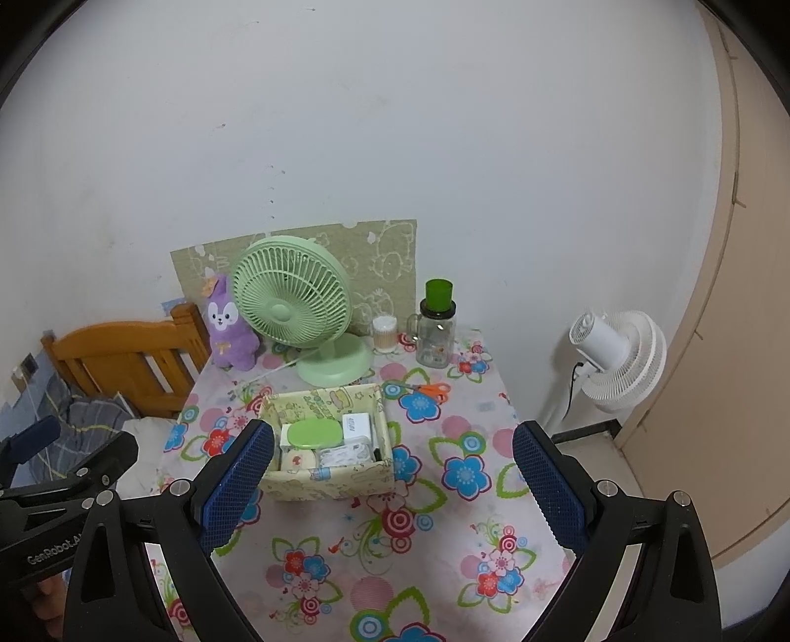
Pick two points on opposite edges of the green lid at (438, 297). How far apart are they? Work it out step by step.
Real size ≈ 6.4 cm
Edges: (438, 312), (439, 278)
Apparent size = √((439 − 438)² + (312 − 278)²) = 34 px
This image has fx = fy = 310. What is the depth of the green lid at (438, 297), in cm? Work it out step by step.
Distance = focal length × real size / apparent size = 310 × 6.4 / 34 = 58.4 cm
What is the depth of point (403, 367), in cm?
66.0
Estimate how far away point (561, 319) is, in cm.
78.6
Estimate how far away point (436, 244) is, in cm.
64.2
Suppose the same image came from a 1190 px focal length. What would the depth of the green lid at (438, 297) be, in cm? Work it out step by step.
Distance = focal length × real size / apparent size = 1190 × 6.4 / 34 = 224.0 cm
